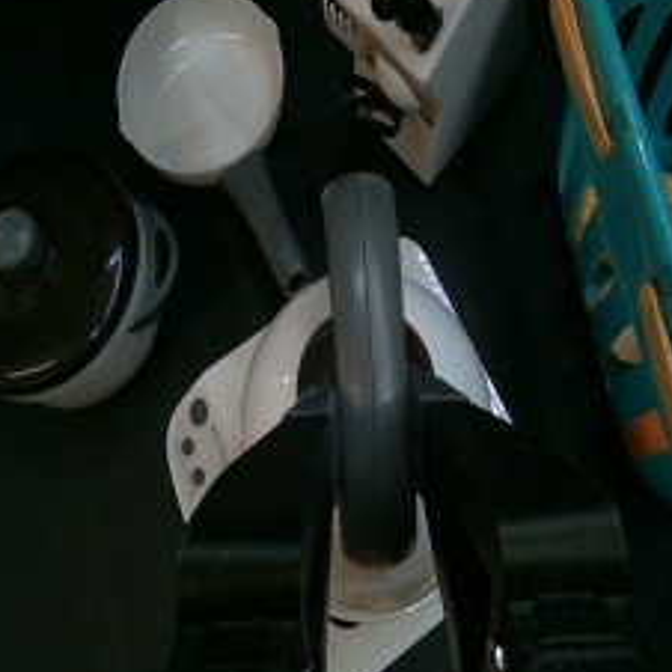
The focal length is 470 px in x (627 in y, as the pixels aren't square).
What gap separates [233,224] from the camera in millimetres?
328

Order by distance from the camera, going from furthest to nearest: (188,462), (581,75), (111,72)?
(111,72) > (188,462) > (581,75)

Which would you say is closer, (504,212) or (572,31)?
(572,31)

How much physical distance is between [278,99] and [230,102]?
0.038 metres

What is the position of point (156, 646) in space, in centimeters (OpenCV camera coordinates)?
(-10.3, 13.4, 26.9)

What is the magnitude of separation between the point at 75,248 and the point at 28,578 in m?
0.153

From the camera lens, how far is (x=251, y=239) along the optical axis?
0.324 meters

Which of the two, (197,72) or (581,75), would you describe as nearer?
(581,75)

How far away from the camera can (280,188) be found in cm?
32.9

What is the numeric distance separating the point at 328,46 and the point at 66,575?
1.067 ft

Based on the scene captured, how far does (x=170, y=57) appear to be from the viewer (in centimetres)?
33.9

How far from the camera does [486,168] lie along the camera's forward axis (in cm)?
32.7

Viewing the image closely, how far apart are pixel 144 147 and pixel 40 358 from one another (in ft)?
0.432

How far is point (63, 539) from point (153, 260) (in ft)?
0.455

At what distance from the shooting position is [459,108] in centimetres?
28.7

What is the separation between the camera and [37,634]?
27.4 cm

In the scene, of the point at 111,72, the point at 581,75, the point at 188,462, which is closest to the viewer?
the point at 581,75

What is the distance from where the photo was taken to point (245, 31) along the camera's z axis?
1.106 feet

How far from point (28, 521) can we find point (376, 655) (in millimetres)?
218

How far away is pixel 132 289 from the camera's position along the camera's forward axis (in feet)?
0.849

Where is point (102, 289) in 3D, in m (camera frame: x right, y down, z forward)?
(-0.123, -0.018, 0.248)

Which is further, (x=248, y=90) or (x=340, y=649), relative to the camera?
(x=248, y=90)

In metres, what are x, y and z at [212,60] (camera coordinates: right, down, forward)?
(-0.090, -0.150, 0.340)
